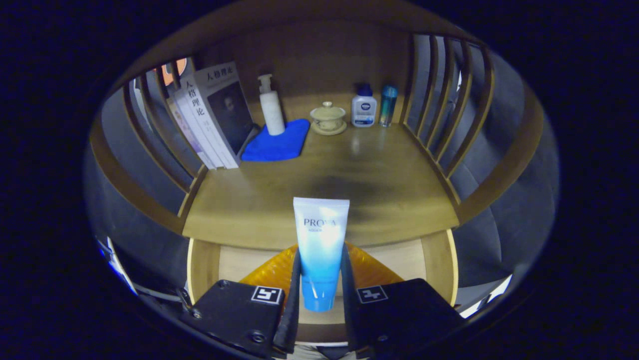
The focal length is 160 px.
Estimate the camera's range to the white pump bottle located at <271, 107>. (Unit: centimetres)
About 30.9 cm
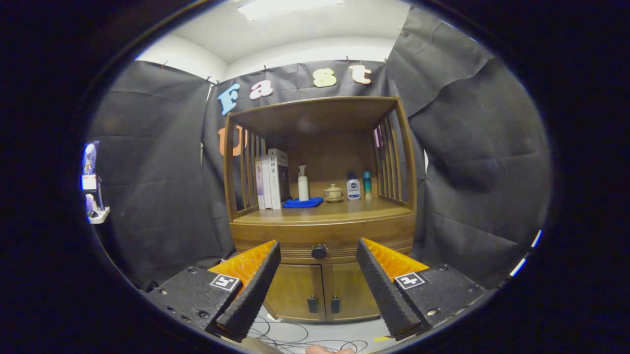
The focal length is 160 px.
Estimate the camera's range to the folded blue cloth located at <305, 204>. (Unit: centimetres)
About 64.2 cm
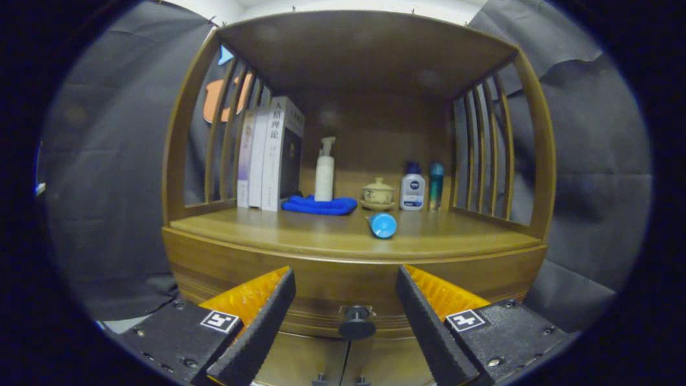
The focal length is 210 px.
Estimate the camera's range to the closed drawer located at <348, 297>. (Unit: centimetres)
About 19.2 cm
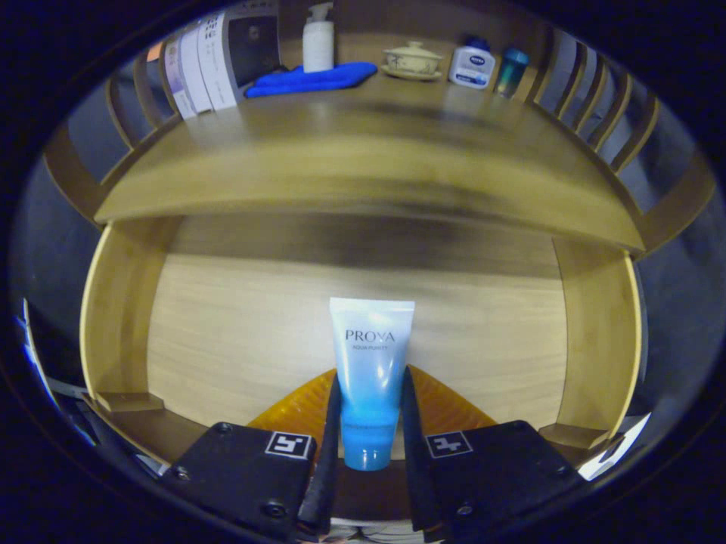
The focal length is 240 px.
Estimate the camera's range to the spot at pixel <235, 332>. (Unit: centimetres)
About 20.2 cm
